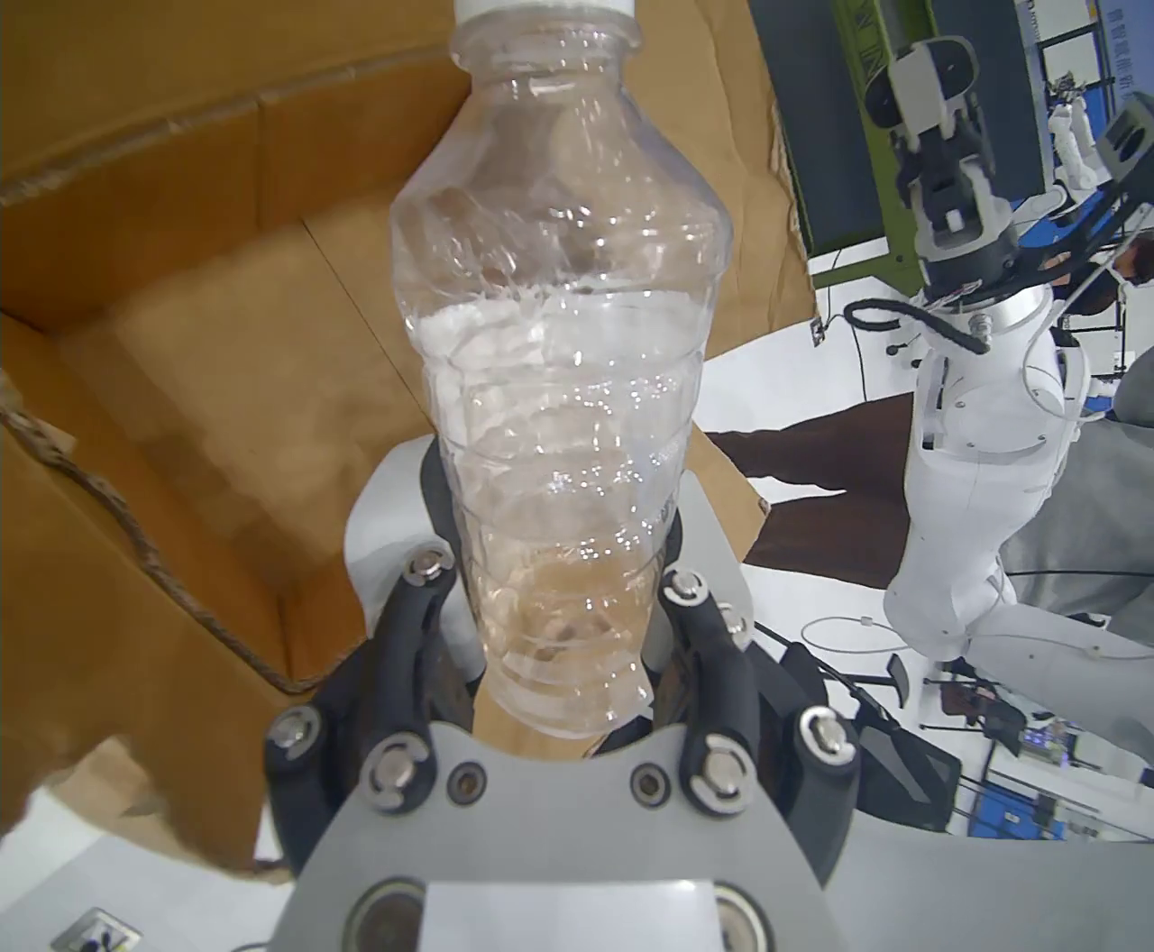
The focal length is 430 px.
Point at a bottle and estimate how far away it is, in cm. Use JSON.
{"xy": [563, 249], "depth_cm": 7.1}
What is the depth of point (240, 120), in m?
0.17
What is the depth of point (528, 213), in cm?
7.0
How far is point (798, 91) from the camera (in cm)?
95.1
